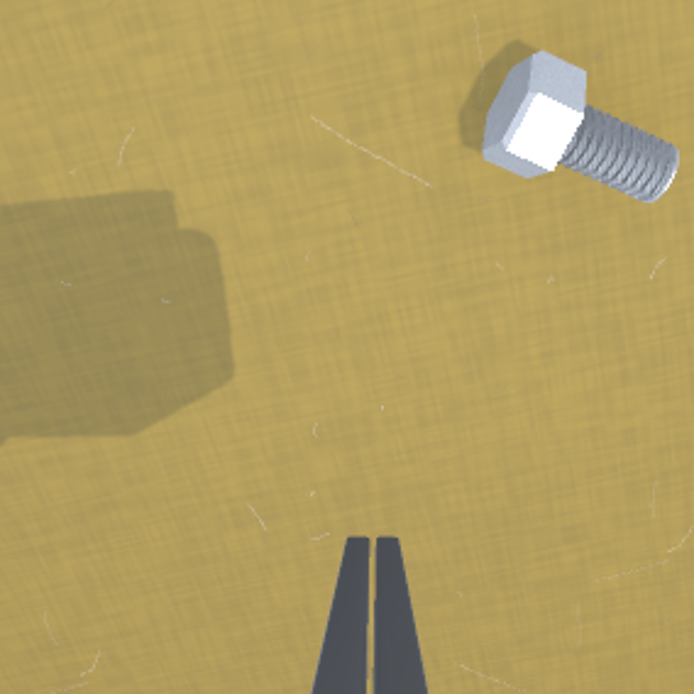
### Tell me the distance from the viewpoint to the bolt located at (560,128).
about 213 mm

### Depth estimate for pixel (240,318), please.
about 265 mm

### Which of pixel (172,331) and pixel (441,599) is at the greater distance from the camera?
pixel (441,599)

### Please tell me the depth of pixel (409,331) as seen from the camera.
about 268 mm

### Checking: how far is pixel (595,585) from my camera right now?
about 318 mm

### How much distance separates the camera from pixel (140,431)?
about 283 mm

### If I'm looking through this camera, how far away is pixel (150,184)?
about 245 mm

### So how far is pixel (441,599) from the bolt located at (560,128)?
about 169 mm

